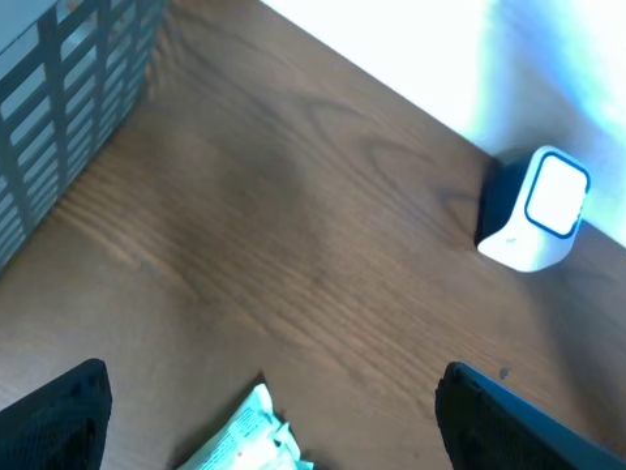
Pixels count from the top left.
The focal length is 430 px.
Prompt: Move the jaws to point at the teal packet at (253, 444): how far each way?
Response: 1.2cm to the left and 22.0cm down

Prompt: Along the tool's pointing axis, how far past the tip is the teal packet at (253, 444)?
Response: around 15.4cm

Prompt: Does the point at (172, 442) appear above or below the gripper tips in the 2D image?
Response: below

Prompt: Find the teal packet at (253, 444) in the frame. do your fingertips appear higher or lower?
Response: higher

